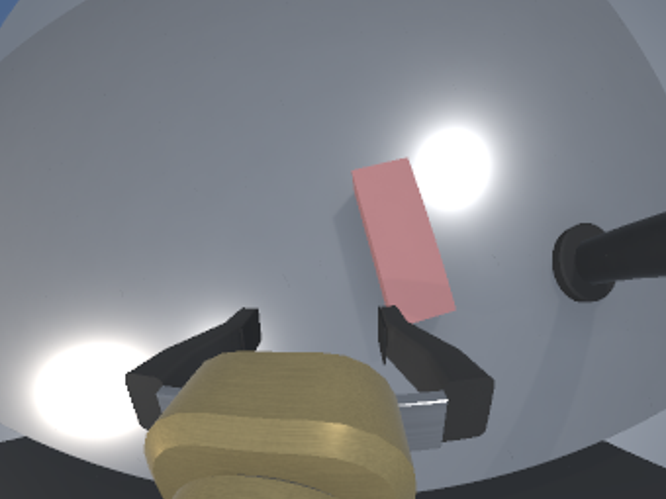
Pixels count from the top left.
Give the depth of the block located at (x=402, y=241) relative to the camera. In inches, please. 11.0 in
How far is pixel (x=318, y=310) away from the block located at (x=402, y=241)? In inches, please. 4.4 in
Compared with pixel (x=179, y=100), is pixel (x=318, y=310) farther from the camera? True or false? false
